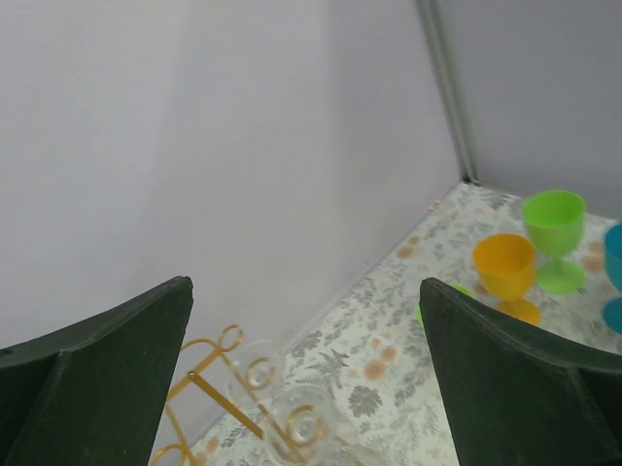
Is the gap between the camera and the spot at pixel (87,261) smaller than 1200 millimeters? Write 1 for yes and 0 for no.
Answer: 1
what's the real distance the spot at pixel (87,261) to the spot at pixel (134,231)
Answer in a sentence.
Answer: The real-world distance between the spot at pixel (87,261) and the spot at pixel (134,231) is approximately 79 millimeters.
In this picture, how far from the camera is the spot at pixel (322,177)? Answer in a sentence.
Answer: The spot at pixel (322,177) sits 748 millimeters from the camera.
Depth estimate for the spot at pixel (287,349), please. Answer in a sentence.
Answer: From the viewpoint of this photo, the spot at pixel (287,349) is 827 millimeters away.
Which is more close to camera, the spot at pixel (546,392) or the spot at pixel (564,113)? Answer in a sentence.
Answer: Of the spot at pixel (564,113) and the spot at pixel (546,392), the one nearer the lens is the spot at pixel (546,392).
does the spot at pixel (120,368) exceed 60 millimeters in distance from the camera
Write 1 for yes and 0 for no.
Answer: 1
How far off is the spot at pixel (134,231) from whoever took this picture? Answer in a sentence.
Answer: The estimated depth of the spot at pixel (134,231) from the camera is 585 millimeters.
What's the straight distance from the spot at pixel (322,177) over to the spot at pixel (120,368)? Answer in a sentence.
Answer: The Euclidean distance from the spot at pixel (322,177) to the spot at pixel (120,368) measures 674 millimeters.
